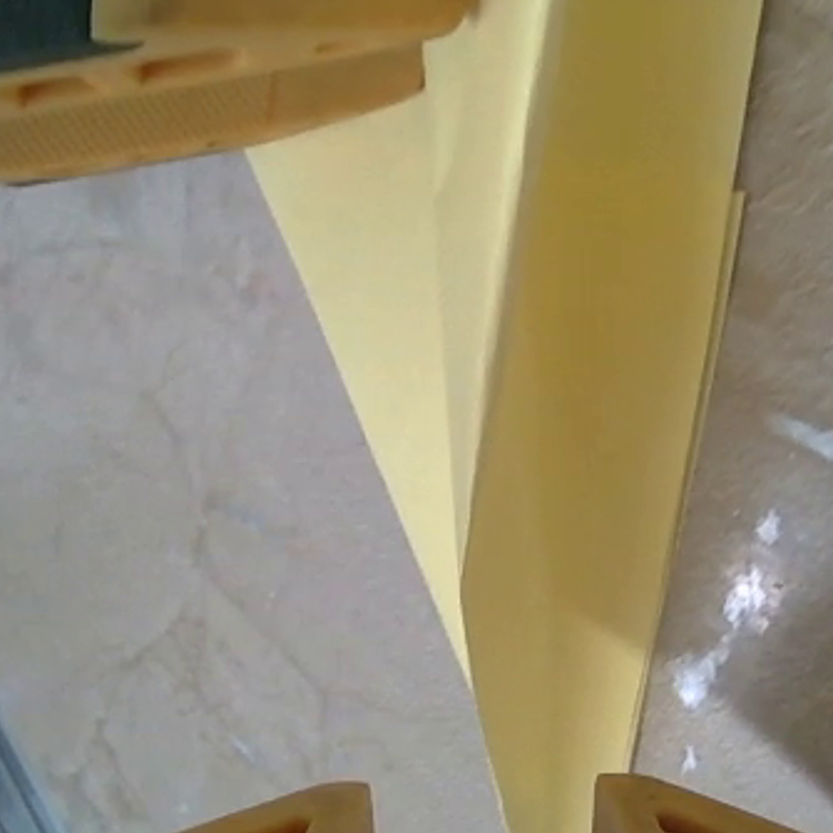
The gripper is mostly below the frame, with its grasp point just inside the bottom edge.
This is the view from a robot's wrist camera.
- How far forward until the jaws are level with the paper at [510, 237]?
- 41 mm.
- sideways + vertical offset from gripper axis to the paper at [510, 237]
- Right by 2 mm, up by 46 mm.
